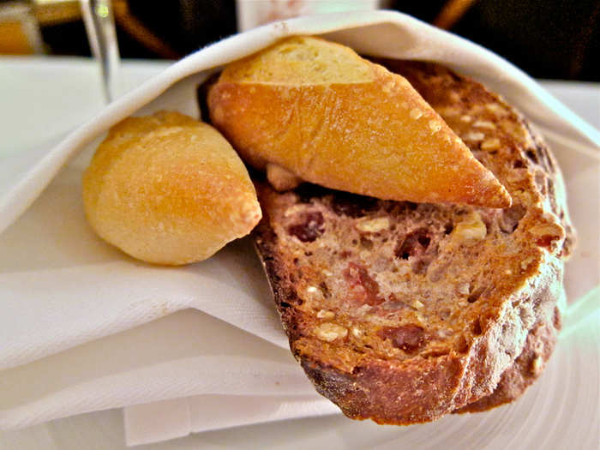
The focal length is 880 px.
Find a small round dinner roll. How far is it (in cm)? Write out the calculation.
Location: (169, 190)
Edges: (87, 171), (260, 211)
Size in pixels = √((260 - 87)² + (211 - 171)²) = 178 px
Real size ≈ 5.8 cm
Depth = focal length · real size / size in pixels = 880 · 5.8 / 178 = 28.7 cm
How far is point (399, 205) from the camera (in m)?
0.30
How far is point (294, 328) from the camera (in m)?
0.27
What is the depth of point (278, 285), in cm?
28.3
